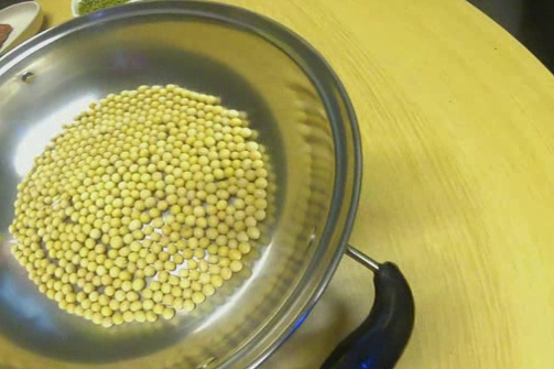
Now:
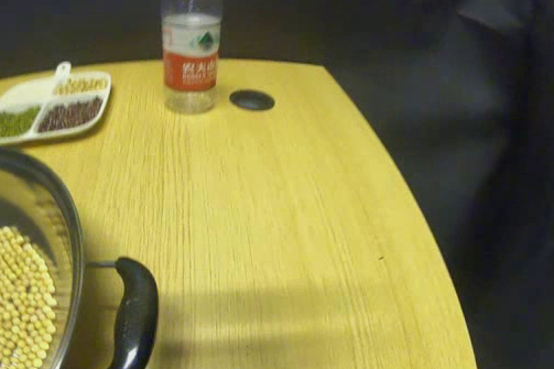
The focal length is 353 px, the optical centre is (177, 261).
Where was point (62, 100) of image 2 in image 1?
out of view
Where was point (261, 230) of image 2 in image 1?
[401, 37]
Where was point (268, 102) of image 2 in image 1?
out of view
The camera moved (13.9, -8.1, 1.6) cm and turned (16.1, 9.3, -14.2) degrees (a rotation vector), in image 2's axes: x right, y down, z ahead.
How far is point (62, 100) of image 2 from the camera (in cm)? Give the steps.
Match in image 1: out of view, so can't triangulate
Depth by eye ~ 39.3 cm
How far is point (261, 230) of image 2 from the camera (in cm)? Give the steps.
Match in image 1: (401, 37)
Lens distortion: too large to triangulate
Depth by eye ~ 28.1 cm
